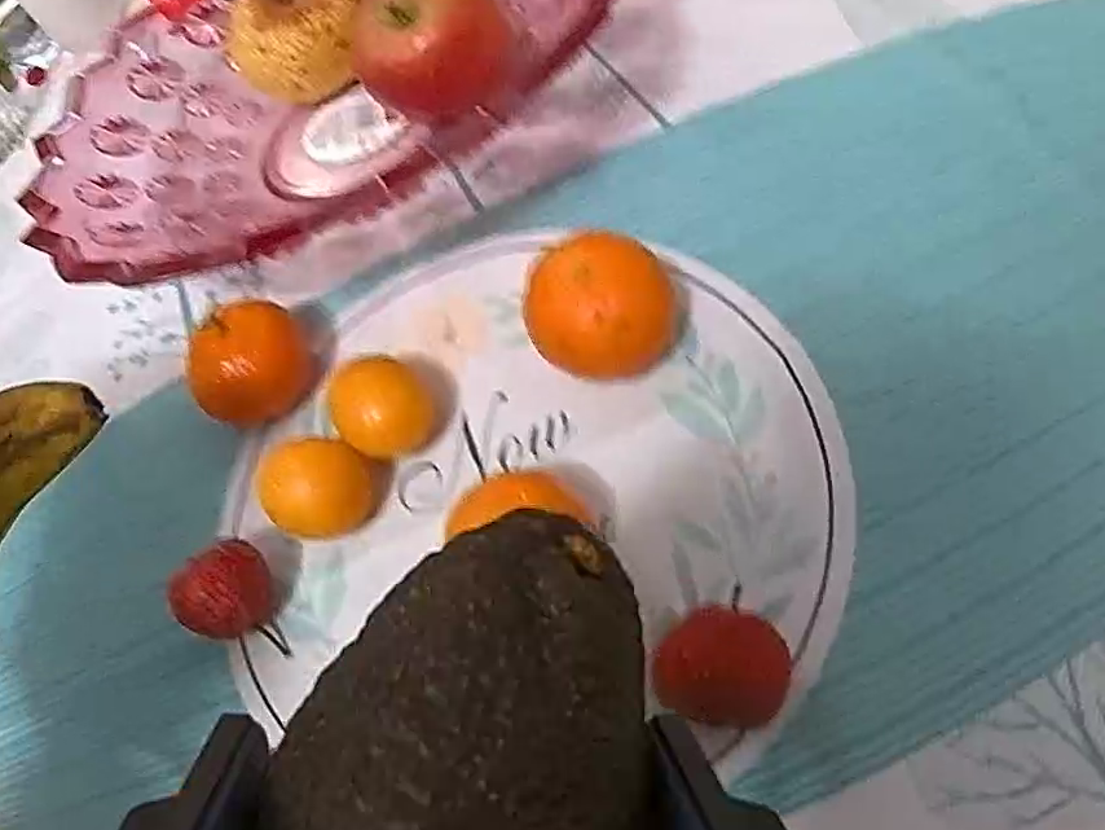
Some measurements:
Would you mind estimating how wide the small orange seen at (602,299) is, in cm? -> roughly 4.6 cm
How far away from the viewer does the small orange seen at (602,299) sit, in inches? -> 8.4 in, roughly.
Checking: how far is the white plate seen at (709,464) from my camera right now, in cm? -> Its depth is about 22.1 cm.
